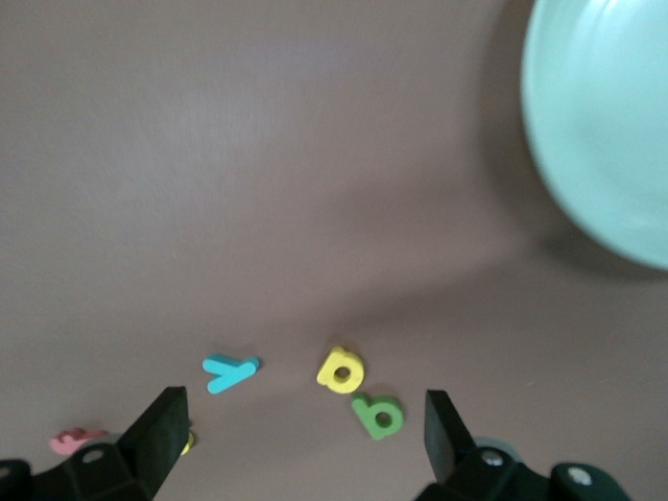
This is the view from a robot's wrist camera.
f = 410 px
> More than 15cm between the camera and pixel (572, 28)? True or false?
True
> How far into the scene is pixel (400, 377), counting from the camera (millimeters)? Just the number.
249
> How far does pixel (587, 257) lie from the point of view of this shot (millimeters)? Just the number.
225
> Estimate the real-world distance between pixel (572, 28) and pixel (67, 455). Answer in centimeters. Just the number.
39.4
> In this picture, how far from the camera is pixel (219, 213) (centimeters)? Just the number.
23.2
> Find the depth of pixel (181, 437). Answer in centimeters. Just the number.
14.3
